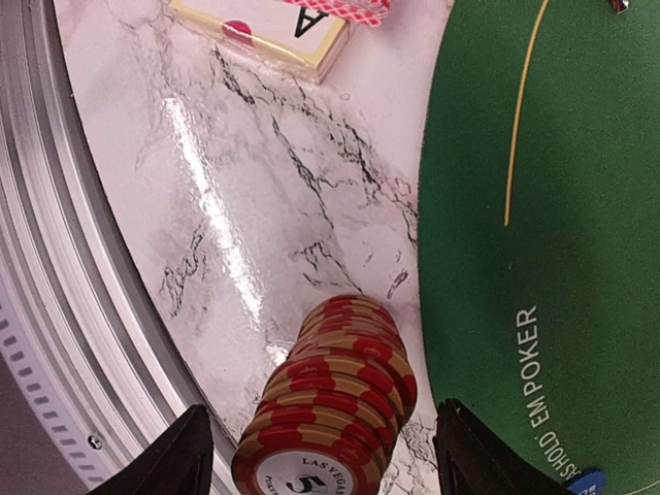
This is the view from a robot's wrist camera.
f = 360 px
What's the z-distance of the marble at (259, 206) from the camera? Give it in m. No need to be exact. About 0.13m
Estimate the distance that separates the marble at (259, 206) and pixel (501, 212). Give it in m. No need to be exact. About 0.10m
How far off is pixel (53, 38) from whoever took this picture? Give it in m. No need to be exact. About 0.12m
Say how far the mat at (558, 206) is from pixel (219, 373). Give it in m. No need to be exact. About 0.16m
Quick one: depth of the mat at (558, 206)? Give it in m. No need to be exact. About 0.13m
What distance is pixel (293, 51) from the camera at? Give it in m. No need to be exact. About 0.11m
